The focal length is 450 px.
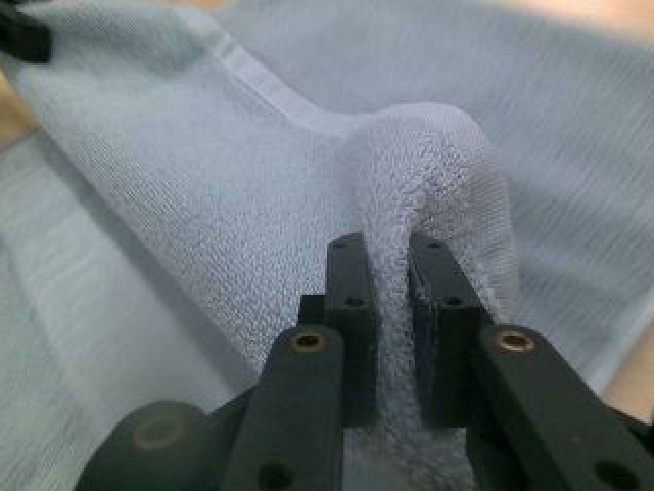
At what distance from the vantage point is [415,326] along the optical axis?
0.281ft

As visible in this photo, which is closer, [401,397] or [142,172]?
[401,397]

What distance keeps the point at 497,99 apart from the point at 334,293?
209mm

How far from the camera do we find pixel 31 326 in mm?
225

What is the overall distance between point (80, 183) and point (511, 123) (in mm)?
258

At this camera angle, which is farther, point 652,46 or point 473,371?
point 652,46

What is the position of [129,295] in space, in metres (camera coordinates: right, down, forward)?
(-0.097, 0.025, 0.223)

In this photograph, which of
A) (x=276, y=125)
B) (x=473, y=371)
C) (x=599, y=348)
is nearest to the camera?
(x=473, y=371)

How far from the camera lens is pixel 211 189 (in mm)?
183

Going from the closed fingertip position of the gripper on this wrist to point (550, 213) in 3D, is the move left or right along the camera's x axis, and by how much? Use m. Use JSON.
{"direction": "right", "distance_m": 0.088}

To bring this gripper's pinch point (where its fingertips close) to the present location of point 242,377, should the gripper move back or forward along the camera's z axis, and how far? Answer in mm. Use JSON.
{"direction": "forward", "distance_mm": 69}

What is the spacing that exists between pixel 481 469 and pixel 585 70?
25.4 centimetres

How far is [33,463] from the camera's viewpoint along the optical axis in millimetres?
183

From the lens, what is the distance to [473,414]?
73 mm

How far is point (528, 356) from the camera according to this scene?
6.4 centimetres

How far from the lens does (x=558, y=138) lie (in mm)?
221

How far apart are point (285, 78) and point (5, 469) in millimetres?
247

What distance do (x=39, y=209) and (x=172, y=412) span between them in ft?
0.89

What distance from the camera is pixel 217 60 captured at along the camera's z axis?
25.3 centimetres

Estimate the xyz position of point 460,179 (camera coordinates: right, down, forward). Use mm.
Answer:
(38, -19, 123)

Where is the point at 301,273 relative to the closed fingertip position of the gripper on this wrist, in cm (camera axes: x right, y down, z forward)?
(-2.1, 0.2, 2.0)

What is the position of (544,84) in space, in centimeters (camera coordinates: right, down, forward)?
(12.3, -9.1, 24.5)

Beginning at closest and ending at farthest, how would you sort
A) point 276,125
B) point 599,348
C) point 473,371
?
point 473,371 < point 599,348 < point 276,125

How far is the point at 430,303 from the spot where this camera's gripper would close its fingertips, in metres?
0.04

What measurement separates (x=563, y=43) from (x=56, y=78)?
0.29m

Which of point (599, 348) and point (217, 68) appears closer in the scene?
point (599, 348)

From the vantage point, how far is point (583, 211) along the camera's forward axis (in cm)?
19.3
